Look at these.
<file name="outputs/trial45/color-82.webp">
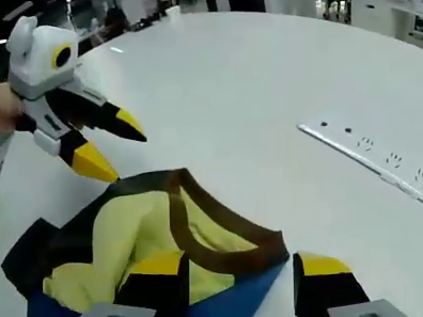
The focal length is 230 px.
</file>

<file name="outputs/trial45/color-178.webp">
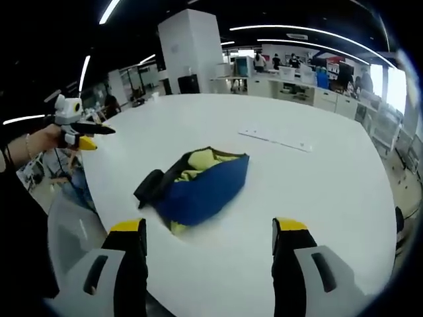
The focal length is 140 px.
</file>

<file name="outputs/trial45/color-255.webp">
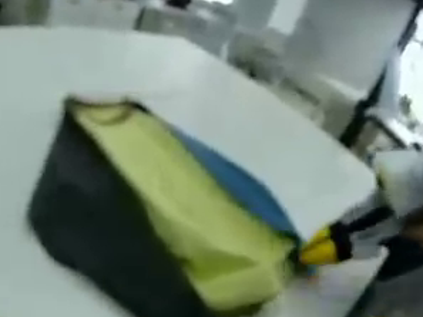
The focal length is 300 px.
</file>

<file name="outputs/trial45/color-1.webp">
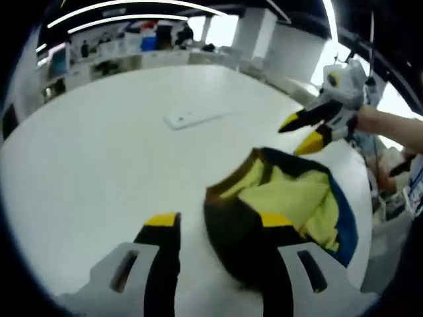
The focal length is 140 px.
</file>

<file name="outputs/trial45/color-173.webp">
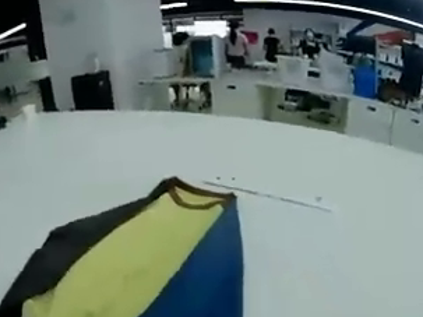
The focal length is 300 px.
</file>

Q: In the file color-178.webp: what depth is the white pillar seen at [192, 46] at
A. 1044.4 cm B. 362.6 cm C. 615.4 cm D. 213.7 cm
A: D. 213.7 cm
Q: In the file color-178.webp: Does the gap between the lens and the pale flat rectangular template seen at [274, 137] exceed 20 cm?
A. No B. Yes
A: B. Yes
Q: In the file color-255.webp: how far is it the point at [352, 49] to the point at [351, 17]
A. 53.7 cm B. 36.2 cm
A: A. 53.7 cm
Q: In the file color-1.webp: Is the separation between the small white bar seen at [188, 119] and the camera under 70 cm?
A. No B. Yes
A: B. Yes
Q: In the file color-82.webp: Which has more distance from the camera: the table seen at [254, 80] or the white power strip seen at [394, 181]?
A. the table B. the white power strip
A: A. the table
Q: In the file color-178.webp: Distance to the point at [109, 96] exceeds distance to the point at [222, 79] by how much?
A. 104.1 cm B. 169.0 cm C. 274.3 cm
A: B. 169.0 cm
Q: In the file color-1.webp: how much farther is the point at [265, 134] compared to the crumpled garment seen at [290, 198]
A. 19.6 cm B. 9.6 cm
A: A. 19.6 cm
